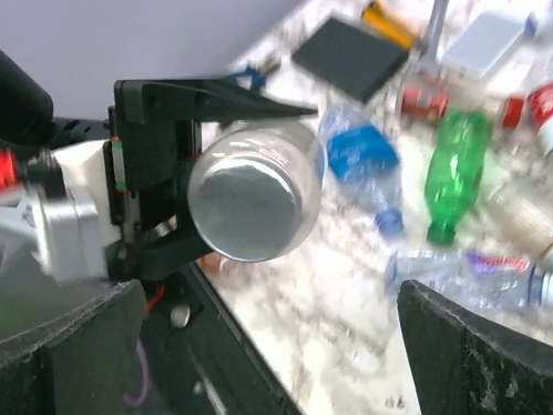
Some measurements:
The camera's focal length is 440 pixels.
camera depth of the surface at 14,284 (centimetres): 75
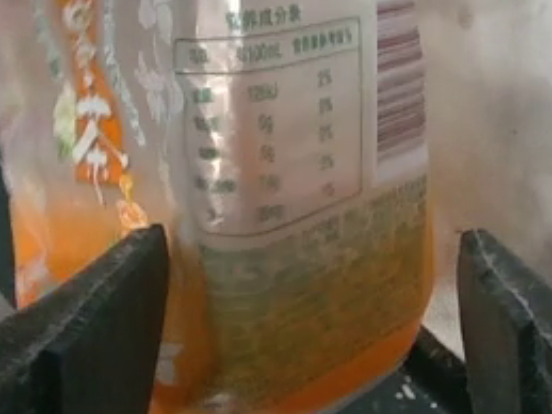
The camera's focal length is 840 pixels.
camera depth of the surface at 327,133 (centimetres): 13
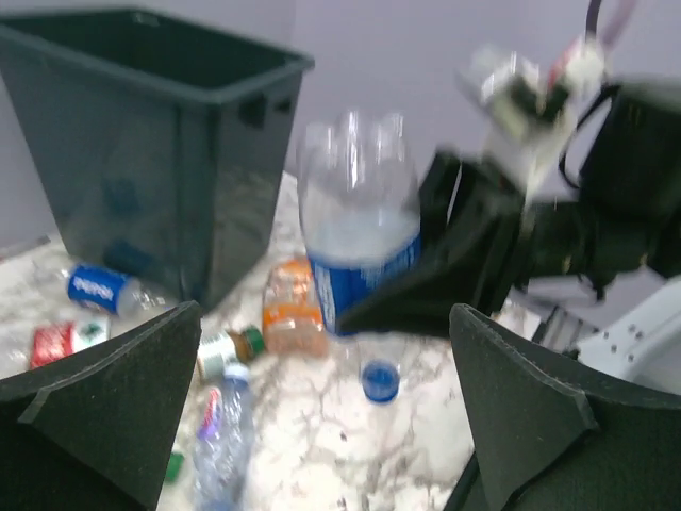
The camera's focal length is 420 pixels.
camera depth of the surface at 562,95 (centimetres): 20
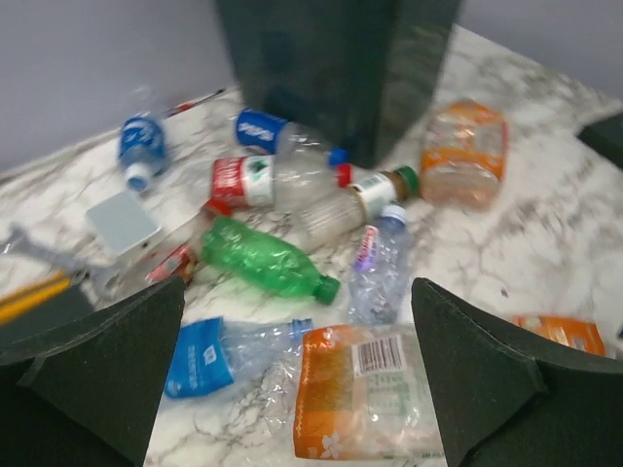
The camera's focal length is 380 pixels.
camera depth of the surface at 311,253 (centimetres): 48
